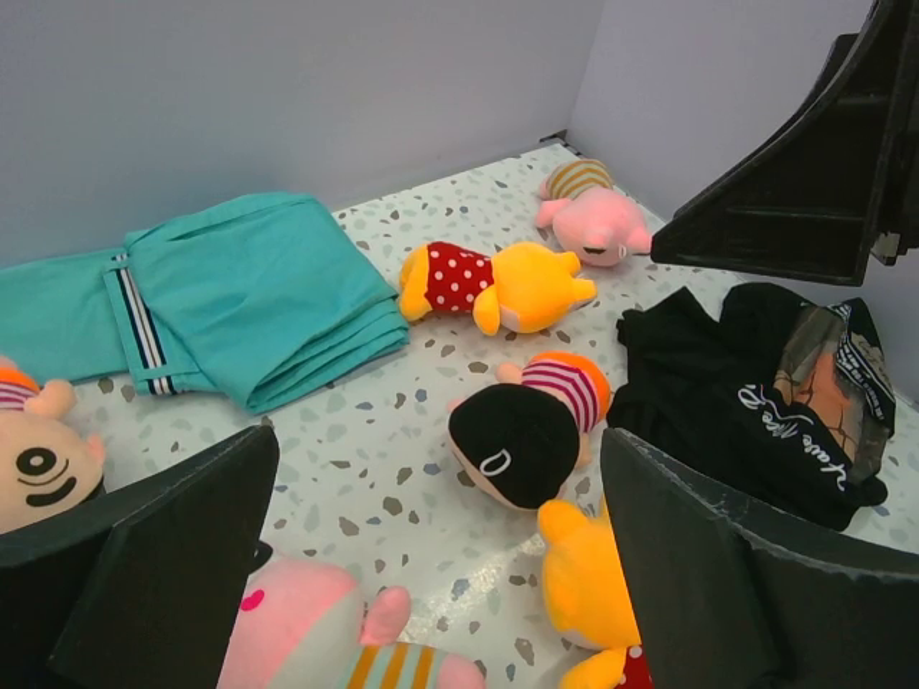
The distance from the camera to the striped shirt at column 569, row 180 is 74.4 cm.
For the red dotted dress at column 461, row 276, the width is 6.8 cm.
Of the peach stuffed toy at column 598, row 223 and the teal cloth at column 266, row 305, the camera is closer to the teal cloth.
